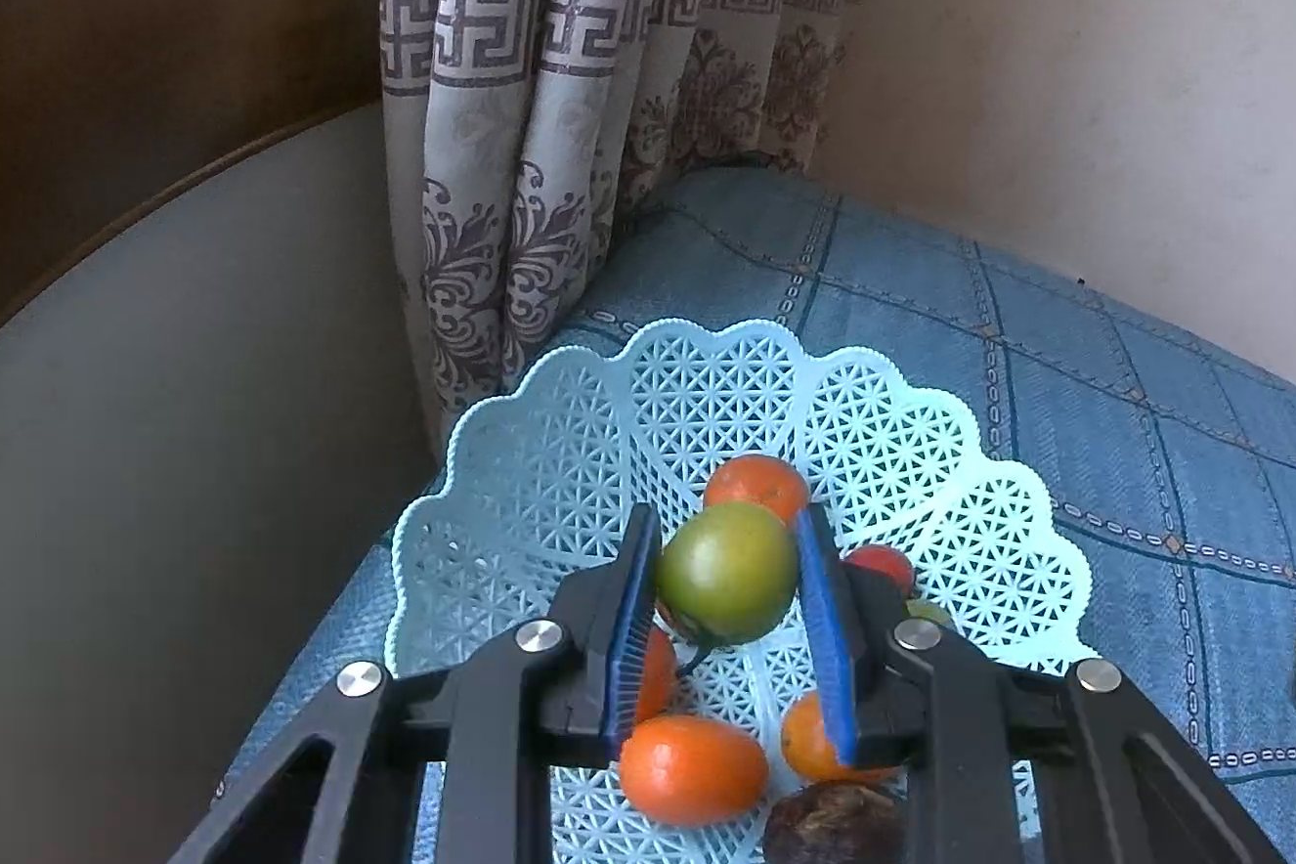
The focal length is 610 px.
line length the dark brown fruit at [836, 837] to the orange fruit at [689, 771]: 4.2 cm.
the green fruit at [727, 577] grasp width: 2.7 cm.
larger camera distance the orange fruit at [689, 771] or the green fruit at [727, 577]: The orange fruit.
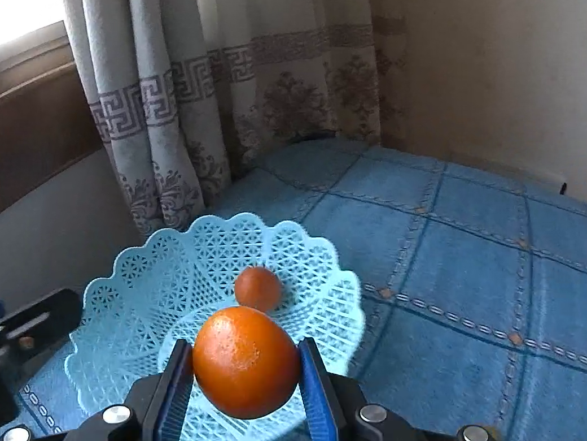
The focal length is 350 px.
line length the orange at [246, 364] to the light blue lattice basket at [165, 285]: 22.5 cm.
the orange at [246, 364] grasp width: 3.8 cm.
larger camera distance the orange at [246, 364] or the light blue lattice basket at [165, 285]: The light blue lattice basket.
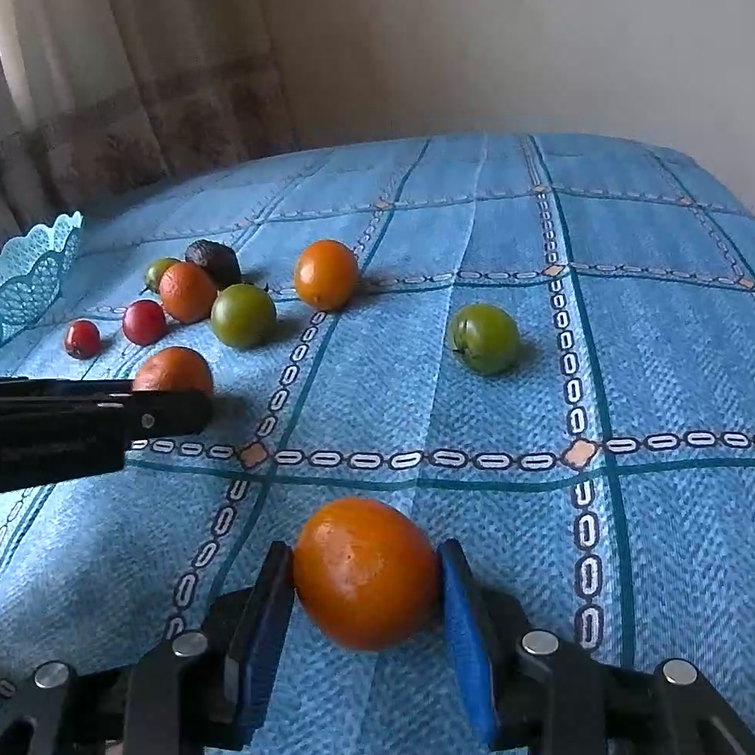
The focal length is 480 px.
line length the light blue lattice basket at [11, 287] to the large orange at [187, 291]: 17.6 cm.
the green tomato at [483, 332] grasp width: 3.0 cm.
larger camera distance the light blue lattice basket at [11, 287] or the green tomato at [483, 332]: The light blue lattice basket.
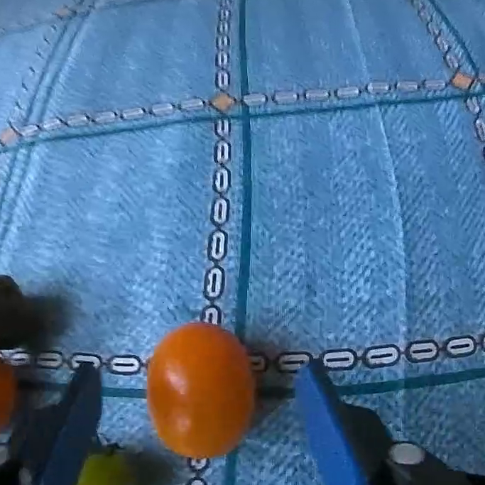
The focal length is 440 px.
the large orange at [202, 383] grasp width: 3.3 cm.
